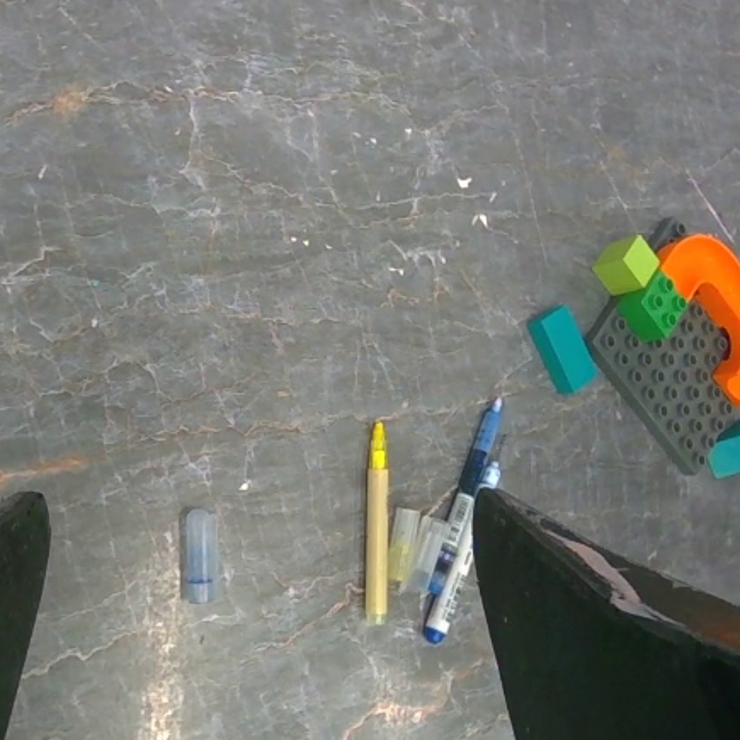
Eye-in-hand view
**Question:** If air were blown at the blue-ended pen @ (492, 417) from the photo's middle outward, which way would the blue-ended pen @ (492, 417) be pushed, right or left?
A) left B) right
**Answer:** B) right

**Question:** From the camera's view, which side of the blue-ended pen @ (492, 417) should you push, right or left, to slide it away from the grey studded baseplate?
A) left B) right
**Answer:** B) right

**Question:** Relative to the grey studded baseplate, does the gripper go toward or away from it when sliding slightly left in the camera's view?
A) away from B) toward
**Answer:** A) away from

